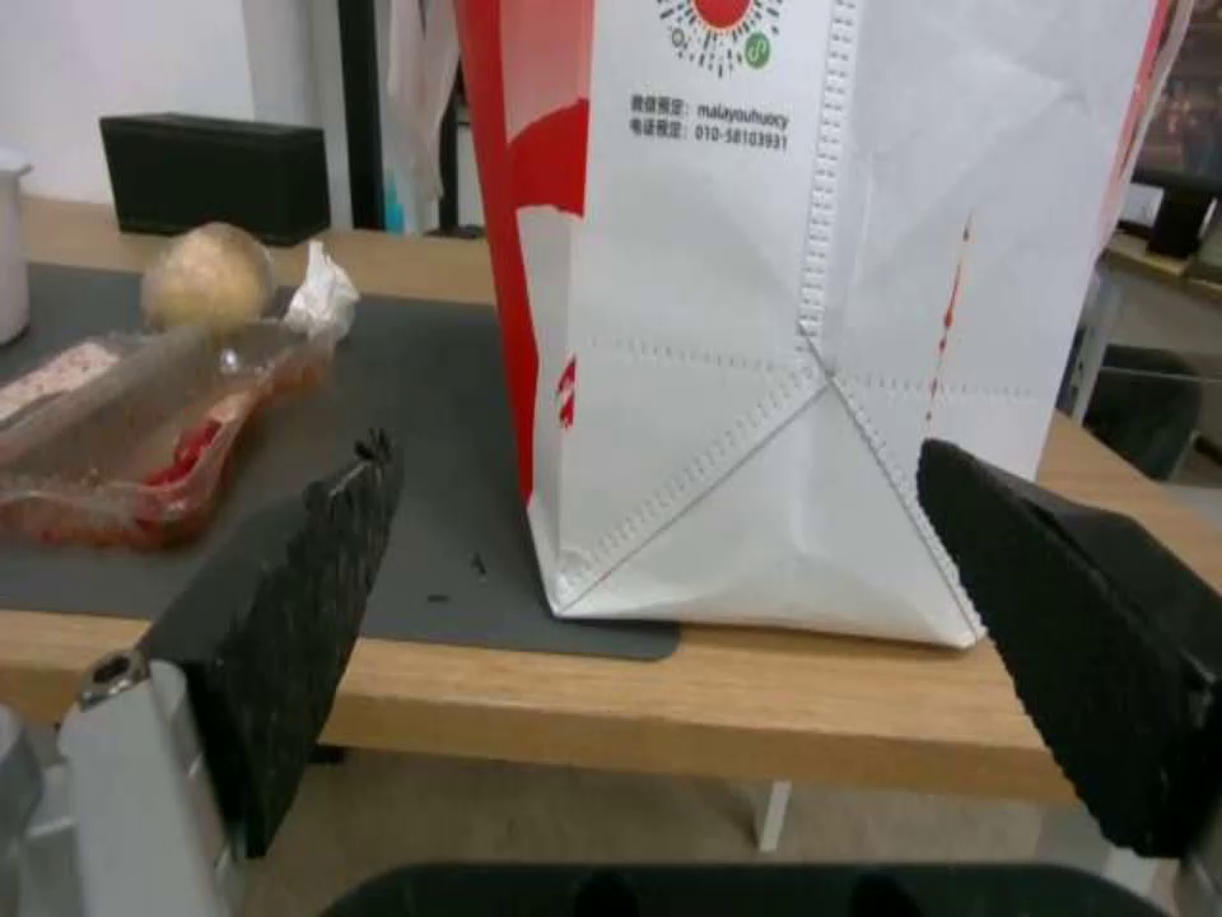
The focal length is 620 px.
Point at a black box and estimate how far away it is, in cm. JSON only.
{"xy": [215, 171], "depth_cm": 70.0}
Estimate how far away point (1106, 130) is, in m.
0.221
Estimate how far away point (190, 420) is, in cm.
37.1
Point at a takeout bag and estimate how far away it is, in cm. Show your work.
Location: (791, 320)
Opposite edges: (502, 324), (1074, 324)
Size in the image = 1074 - 502 = 572 px
True size ~ 24.1 cm
Depth = focal length * true size / size in the image = 620 * 24.1 / 572 = 26.1 cm
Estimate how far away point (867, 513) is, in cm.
26.8
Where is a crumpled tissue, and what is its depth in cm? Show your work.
Location: (320, 294)
Opposite edges: (299, 286), (355, 306)
Size in the image = sqrt((355 - 299)**2 + (306 - 286)**2) = 59 px
True size ~ 4.6 cm
Depth = focal length * true size / size in the image = 620 * 4.6 / 59 = 48.3 cm
